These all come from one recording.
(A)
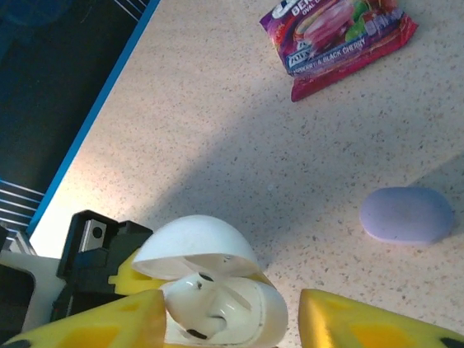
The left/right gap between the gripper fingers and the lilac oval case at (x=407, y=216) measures 12.4 centimetres right.
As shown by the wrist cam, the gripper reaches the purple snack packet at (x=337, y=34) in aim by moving up.
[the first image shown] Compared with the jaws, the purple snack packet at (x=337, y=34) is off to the right.
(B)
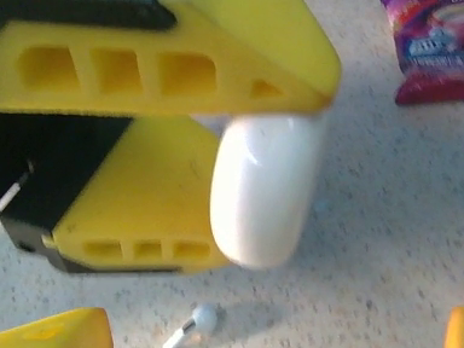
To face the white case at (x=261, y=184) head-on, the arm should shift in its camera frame up.
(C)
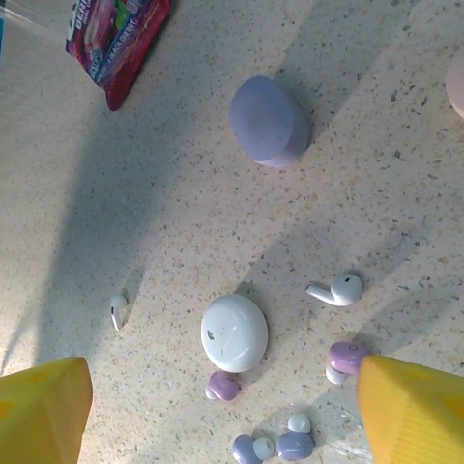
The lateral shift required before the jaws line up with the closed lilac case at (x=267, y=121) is 2.7 centimetres right.
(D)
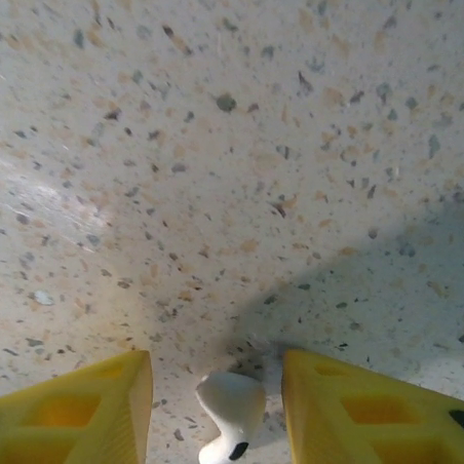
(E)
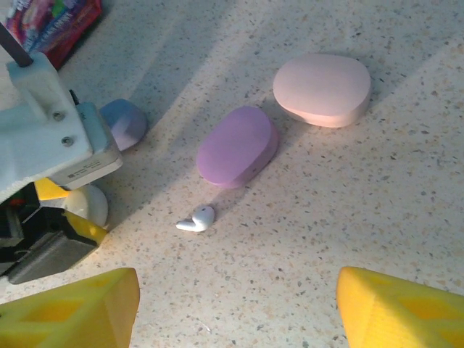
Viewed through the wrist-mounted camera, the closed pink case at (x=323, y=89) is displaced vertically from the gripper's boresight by 4.4 centimetres up.
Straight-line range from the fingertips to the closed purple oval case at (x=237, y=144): 10.8 centimetres.
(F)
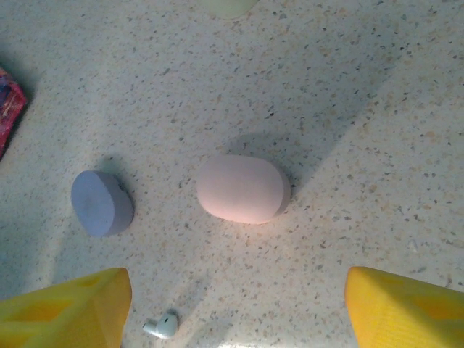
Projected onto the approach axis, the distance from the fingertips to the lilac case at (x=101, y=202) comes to 12.1 centimetres.
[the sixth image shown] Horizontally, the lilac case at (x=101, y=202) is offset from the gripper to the left.
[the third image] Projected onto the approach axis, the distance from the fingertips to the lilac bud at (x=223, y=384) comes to 11.1 centimetres.
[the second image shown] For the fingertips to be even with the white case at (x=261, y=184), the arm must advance 1.1 centimetres.
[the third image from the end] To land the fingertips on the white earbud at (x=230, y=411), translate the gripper 0.3 centimetres right, 0.7 centimetres down and 0.5 centimetres back.
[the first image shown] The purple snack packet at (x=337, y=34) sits 30.4 centimetres from the camera.
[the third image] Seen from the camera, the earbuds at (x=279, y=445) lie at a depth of 21.5 centimetres.
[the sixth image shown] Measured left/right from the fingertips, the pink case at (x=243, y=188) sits 0.4 centimetres right.
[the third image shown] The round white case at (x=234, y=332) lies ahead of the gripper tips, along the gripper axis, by 11.5 centimetres.
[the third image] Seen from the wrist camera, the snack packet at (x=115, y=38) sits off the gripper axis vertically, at 8.2 centimetres up.
